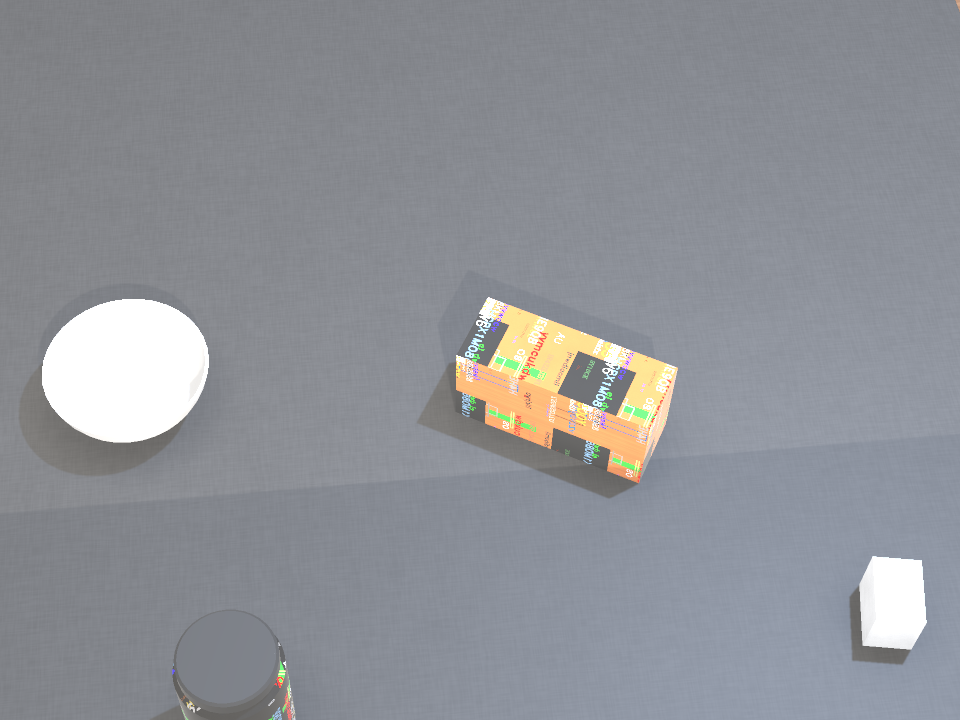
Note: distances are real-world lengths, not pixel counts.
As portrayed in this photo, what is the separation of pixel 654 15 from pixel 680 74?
82 mm

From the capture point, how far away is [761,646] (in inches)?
51.62

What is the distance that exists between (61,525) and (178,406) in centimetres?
13.7

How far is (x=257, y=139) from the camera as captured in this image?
1.586 metres

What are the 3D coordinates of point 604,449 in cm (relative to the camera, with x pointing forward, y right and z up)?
(136.9, 10.1, -7.3)

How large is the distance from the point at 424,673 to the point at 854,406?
438mm

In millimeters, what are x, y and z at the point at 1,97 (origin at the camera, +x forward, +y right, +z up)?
(1608, -457, 251)

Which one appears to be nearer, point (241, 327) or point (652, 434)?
point (652, 434)

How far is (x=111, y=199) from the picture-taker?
5.059ft

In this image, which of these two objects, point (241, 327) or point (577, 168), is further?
point (577, 168)

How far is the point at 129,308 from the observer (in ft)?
4.667

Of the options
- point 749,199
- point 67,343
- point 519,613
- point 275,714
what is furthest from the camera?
point 749,199

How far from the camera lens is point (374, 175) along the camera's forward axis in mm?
1565

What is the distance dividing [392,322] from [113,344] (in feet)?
0.786

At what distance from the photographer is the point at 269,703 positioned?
1.161 m

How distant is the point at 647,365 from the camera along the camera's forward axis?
134.9 cm

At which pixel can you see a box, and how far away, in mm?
(563, 389), 1334 mm

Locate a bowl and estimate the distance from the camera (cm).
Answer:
(125,370), 143.4 cm

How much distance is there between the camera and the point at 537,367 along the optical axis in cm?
134.5
